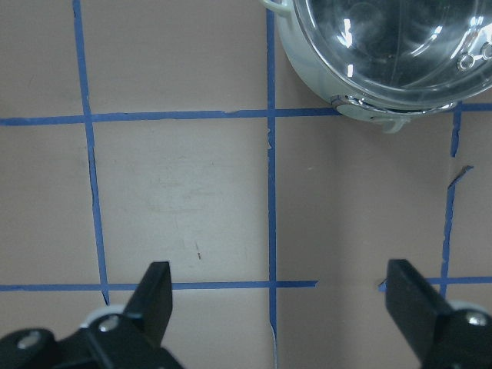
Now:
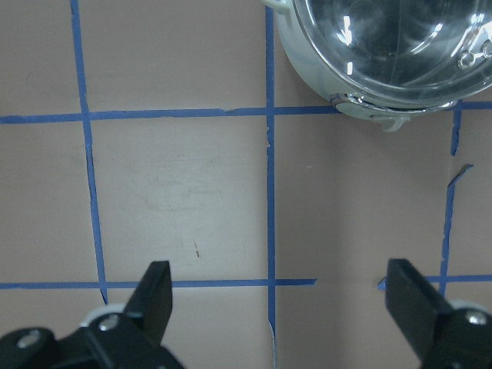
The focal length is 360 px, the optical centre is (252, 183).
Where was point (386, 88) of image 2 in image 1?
[386, 89]
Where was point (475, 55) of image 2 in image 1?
[474, 57]
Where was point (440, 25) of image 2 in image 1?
[440, 28]
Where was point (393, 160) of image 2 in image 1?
[393, 161]
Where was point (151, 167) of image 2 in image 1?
[152, 168]
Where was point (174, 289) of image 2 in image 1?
[175, 291]
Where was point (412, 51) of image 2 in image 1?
[412, 53]
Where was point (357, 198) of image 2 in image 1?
[358, 200]
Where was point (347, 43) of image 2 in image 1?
[348, 45]
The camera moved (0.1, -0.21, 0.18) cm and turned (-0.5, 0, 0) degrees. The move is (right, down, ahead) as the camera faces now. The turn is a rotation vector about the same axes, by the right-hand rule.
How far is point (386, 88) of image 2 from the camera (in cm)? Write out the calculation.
In image 1: (386, 89)
Lens distortion: small
With the camera's turn undone = (386, 89) rotated by (0.5, 0, 0) degrees = (386, 86)
Parallax in y = 86 - 88 = -2 px, too small to triangulate
Depth by eye ≈ 32.9 cm
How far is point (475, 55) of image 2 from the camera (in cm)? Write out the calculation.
In image 1: (474, 57)
Lens distortion: small
With the camera's turn undone = (474, 57) rotated by (0.5, 0, 0) degrees = (475, 53)
Parallax in y = 53 - 55 = -2 px, too small to triangulate
Depth by eye ≈ 34.5 cm
